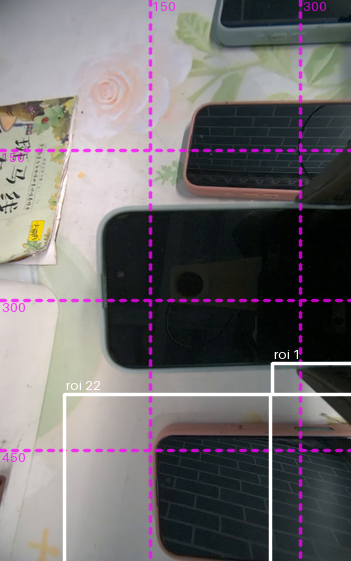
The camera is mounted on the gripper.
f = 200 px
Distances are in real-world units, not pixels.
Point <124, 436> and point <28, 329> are 10.5 cm apart.
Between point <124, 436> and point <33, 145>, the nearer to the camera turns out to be point <124, 436>.
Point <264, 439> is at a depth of 12.3 cm.
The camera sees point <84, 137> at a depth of 18.3 cm.
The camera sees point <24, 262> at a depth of 16.3 cm.
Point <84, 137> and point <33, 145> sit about 4.9 cm from each other.
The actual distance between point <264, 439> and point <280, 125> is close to 22.2 cm.
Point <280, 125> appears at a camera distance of 14.9 cm.
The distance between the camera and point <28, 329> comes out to 15.1 cm.
